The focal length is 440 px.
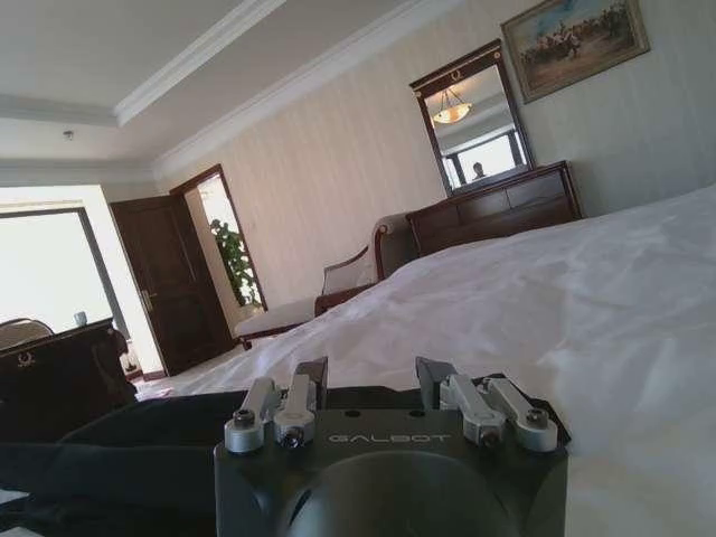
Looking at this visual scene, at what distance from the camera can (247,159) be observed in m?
4.628

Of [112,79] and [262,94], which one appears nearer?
[112,79]

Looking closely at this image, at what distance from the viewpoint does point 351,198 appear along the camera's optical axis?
13.496 feet

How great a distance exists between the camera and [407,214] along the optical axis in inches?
132.64

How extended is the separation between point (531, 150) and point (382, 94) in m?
1.351

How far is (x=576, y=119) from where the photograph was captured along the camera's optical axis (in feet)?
10.149

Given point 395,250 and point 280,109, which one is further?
point 280,109

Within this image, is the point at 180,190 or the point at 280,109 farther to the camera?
the point at 180,190

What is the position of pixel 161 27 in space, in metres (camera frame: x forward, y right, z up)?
(2.941, -1.294, 1.657)

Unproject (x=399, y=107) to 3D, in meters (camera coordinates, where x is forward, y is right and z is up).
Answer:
(3.714, 0.401, 1.393)

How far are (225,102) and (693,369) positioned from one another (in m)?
4.531

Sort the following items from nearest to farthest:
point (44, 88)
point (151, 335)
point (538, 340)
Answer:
point (538, 340), point (44, 88), point (151, 335)

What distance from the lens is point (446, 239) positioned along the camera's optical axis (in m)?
3.247

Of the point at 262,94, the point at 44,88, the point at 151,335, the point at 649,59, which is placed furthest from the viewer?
the point at 151,335

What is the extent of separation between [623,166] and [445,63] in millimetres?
1534

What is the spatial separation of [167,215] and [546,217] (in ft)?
13.524

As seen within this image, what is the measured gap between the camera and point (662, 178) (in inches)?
114.85

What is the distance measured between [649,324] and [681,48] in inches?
129.01

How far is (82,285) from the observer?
195.39 inches

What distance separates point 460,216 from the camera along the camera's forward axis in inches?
124.43

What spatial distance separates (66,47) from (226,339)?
344.8cm

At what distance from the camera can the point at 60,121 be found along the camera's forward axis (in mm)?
3550

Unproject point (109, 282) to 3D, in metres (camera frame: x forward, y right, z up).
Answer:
(5.095, -2.851, -0.127)
